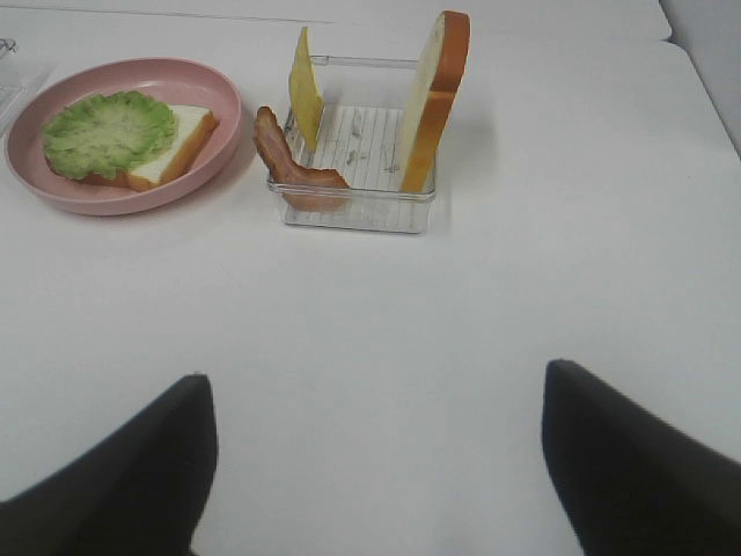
Question: The bread at pixel column 441, row 66: lateral and vertical shift needed to align the TCP? I need it in m. No need to be exact.
Answer: right by 0.06, up by 0.05

Question: Determine if the end effector, advanced 0.6 meters along its pointing direction, would still be short of the bread at pixel column 441, row 66.
Answer: no

